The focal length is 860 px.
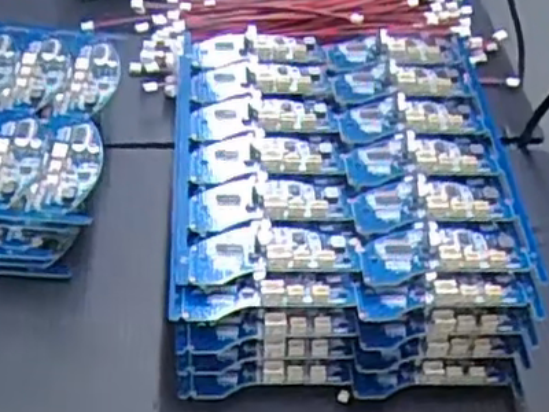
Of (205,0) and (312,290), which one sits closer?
(312,290)

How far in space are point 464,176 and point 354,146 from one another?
4.8cm

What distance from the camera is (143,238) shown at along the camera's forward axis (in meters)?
0.421

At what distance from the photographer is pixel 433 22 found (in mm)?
537

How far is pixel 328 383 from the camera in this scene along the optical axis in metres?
0.351

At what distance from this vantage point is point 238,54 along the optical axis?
1.355 ft

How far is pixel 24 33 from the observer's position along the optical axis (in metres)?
0.450

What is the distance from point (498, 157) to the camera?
1.219 ft

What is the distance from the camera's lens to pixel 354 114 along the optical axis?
0.387m

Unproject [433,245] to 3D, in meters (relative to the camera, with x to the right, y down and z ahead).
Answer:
(0.062, 0.015, 0.334)

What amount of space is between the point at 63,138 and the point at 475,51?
0.258 meters

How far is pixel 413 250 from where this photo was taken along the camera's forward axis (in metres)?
0.332

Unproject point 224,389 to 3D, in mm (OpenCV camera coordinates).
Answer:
(-20, 74, 344)

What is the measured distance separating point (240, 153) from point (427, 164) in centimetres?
7.9

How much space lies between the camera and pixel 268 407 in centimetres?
35.2

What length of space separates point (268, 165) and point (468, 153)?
8.8 centimetres

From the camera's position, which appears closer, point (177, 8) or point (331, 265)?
point (331, 265)

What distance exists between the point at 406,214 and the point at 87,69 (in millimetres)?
189

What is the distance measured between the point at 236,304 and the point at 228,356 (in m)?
0.026

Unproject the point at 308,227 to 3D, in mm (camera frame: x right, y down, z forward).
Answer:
(13, 8, 337)

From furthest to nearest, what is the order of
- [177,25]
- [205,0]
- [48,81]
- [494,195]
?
[205,0] → [177,25] → [48,81] → [494,195]

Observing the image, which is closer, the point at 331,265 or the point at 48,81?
the point at 331,265

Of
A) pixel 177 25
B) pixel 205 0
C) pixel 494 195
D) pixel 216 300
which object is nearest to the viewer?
pixel 216 300
